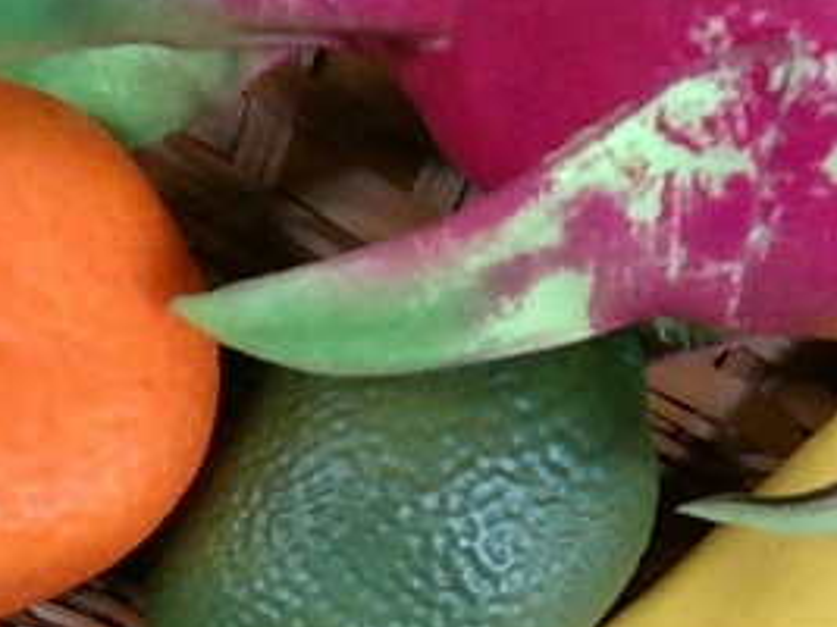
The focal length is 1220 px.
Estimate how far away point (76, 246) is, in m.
0.14
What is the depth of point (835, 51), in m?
0.11
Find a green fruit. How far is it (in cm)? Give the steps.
Location: (384, 556)
Opposite edges: (148, 581), (648, 537)
Span in pixels = sqrt((648 - 148)^2 + (581 - 537)^2) = 502 px
True span ≈ 7.2 cm
Depth = focal length * true span / span in pixels = 1220 * 7.2 / 502 = 17.5 cm
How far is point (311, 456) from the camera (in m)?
0.16
